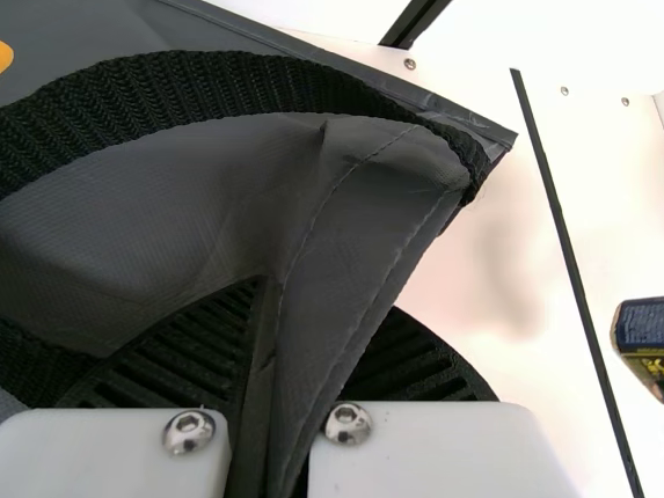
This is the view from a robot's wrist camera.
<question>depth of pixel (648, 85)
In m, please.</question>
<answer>0.675</answer>
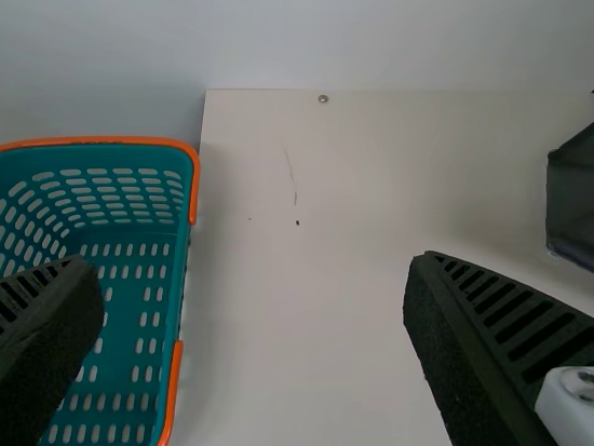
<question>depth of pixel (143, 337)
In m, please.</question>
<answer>0.519</answer>
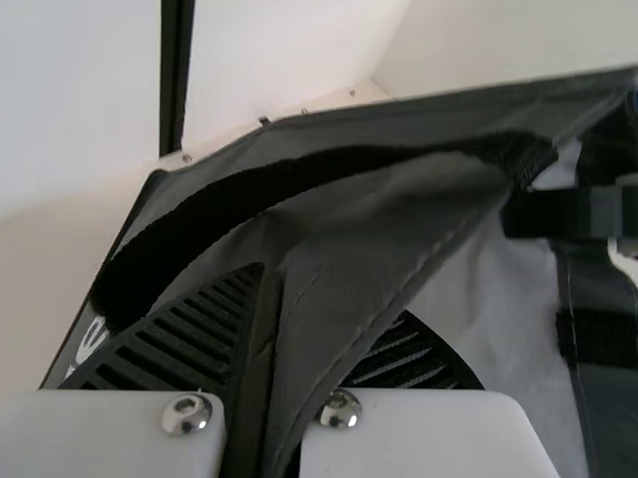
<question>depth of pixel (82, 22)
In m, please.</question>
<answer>0.416</answer>
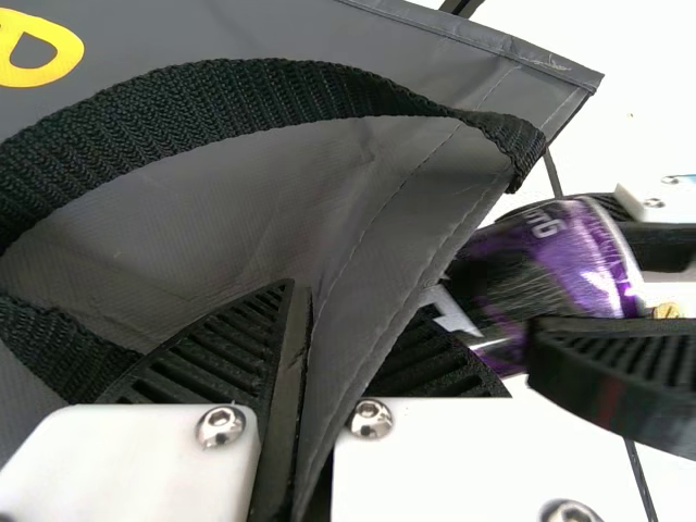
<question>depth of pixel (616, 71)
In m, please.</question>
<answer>0.570</answer>
